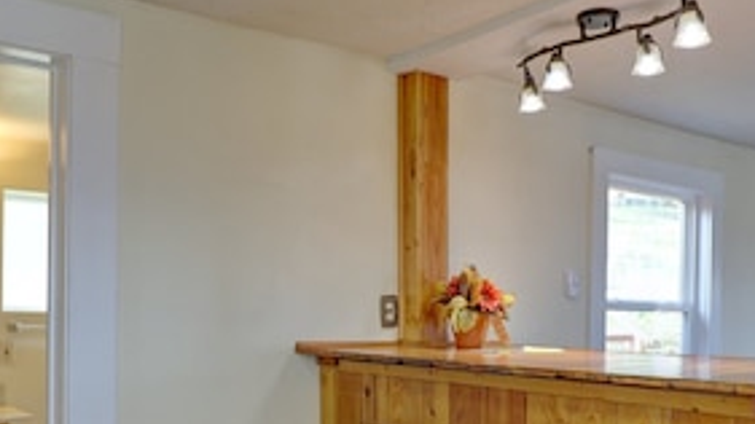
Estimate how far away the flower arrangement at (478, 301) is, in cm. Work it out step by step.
Opposite edges: (471, 265), (471, 347)
Physical span ≈ 30.3 cm
Span in pixels = 347 - 265 = 82 px
Focal length ≈ 790 px
Distance from the camera = focal length · physical span / span in pixels = 790 · 30.3 / 82 = 291.9 cm
